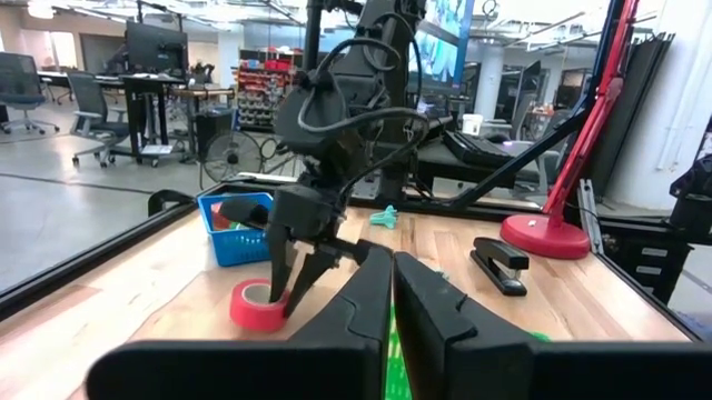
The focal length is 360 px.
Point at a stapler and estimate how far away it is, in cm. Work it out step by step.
Location: (493, 250)
Edge pixels: (482, 236), (524, 285)
Apparent size = √((524 − 482)² + (285 − 236)²) = 65 px
True size ≈ 8.7 cm
Distance = focal length × true size ÷ apparent size = 360 × 8.7 ÷ 65 = 48.2 cm
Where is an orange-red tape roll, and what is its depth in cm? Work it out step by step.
Location: (256, 315)
Edge pixels: (232, 301), (284, 308)
Apparent size = √((284 − 232)² + (308 − 301)²) = 52 px
True size ≈ 5.3 cm
Distance = focal length × true size ÷ apparent size = 360 × 5.3 ÷ 52 = 36.7 cm
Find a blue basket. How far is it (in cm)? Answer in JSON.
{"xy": [238, 245], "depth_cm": 44.9}
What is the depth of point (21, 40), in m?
3.909
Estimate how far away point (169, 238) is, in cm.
51.2
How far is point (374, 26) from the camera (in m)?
0.429
